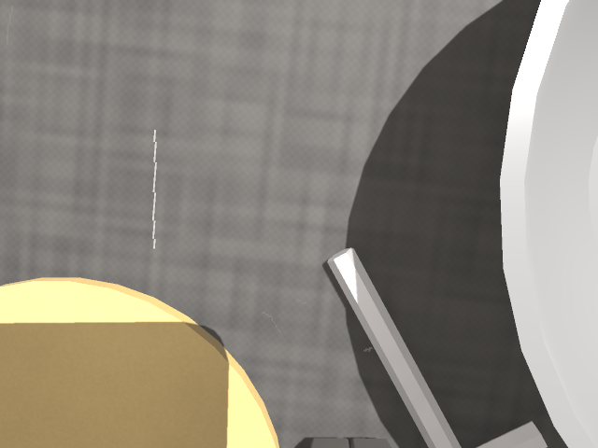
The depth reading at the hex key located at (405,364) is 4.1in.
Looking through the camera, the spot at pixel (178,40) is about 4.2in away.
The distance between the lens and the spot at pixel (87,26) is 4.2in.
